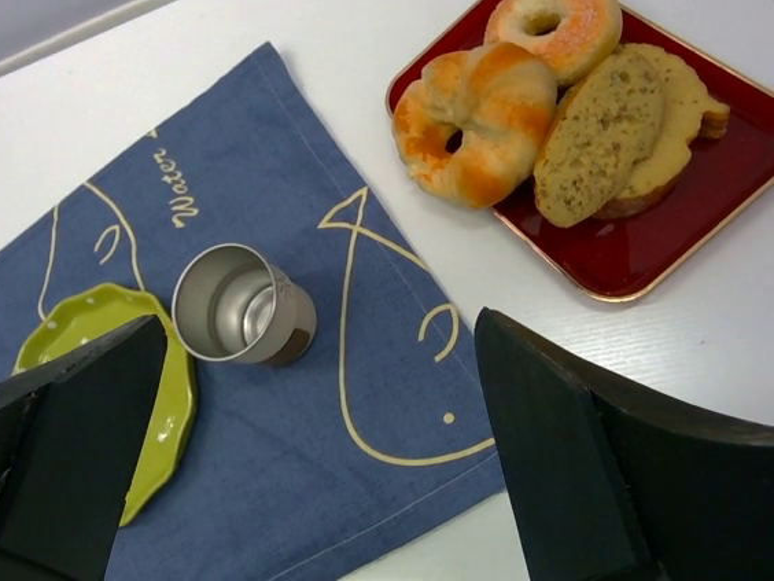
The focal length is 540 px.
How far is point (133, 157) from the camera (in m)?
0.522
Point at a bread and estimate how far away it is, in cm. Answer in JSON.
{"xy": [604, 131], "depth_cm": 32.5}
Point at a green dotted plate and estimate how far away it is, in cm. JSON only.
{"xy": [89, 313], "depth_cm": 47.7}
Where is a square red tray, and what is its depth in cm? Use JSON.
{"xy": [616, 258], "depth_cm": 34.6}
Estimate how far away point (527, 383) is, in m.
0.110
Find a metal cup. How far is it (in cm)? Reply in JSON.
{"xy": [239, 309], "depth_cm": 40.1}
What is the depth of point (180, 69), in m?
0.545
